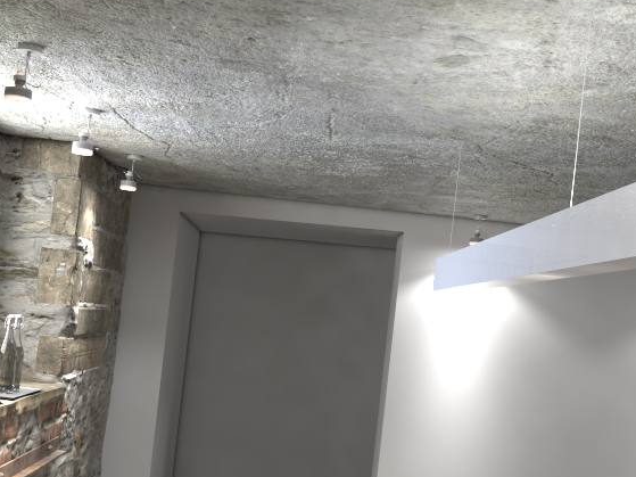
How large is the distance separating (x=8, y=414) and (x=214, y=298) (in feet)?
11.9

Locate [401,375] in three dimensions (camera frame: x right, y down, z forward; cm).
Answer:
(47, 78, 577)

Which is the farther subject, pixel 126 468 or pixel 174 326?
pixel 174 326

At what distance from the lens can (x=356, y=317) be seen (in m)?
7.15

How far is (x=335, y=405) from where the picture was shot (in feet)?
23.3

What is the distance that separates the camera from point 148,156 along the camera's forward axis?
468 cm

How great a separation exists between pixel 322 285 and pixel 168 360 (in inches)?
59.6

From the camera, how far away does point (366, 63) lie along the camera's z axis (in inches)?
103

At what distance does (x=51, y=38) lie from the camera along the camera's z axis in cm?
267

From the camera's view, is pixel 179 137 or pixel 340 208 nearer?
pixel 179 137

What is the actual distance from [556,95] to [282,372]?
4.62m

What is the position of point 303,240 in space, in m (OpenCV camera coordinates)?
(-0.11, 0.02, 7.18)

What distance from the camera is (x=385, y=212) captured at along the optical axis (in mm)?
5838

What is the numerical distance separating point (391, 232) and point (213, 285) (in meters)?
1.70

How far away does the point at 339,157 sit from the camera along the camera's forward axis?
4166 mm

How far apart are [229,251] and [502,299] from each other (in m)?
2.16

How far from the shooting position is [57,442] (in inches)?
168

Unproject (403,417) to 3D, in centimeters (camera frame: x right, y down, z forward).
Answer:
(48, 102, 575)

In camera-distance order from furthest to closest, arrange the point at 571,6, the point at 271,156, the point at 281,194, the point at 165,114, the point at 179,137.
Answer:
the point at 281,194 → the point at 271,156 → the point at 179,137 → the point at 165,114 → the point at 571,6

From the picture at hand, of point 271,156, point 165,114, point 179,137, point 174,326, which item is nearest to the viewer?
point 165,114

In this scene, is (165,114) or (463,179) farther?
(463,179)

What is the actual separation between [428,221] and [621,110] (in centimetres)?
298

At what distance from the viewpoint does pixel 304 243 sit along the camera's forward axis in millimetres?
7179
